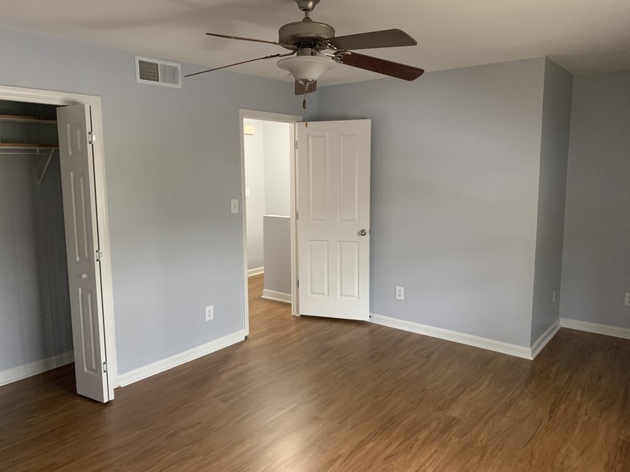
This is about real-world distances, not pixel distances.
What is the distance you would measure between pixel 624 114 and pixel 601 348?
2.11m

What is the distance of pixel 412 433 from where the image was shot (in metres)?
2.84

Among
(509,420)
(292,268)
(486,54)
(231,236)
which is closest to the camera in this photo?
(509,420)

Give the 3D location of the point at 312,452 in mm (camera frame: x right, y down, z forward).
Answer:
(-16, 1243, 2648)

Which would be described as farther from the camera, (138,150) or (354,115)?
(354,115)

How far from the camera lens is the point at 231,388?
3.44 m

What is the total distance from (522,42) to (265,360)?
3.11 meters

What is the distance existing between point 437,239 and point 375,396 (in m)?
1.68

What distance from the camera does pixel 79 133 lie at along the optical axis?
9.85 feet

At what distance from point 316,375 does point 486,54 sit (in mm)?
2808

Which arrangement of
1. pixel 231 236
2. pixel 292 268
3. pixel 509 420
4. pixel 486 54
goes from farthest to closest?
pixel 292 268 → pixel 231 236 → pixel 486 54 → pixel 509 420

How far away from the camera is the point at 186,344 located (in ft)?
12.8

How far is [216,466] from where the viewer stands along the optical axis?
8.29 ft

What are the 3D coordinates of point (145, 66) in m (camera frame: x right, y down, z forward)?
(-1.26, -1.27, 3.44)

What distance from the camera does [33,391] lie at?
11.1 feet

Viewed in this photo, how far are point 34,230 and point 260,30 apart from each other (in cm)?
240

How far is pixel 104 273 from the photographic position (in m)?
3.12

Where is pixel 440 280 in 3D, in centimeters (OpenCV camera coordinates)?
(119, 42, 435)

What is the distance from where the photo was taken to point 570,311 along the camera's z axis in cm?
461

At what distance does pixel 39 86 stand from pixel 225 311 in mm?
2287

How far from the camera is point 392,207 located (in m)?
4.59

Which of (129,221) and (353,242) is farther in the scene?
(353,242)

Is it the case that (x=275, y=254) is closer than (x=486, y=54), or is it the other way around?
(x=486, y=54)
